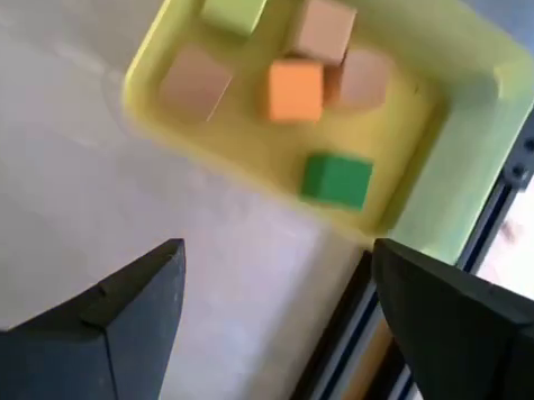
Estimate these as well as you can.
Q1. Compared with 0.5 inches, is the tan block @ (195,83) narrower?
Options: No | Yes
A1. No

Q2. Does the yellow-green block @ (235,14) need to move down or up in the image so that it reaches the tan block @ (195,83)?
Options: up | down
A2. down

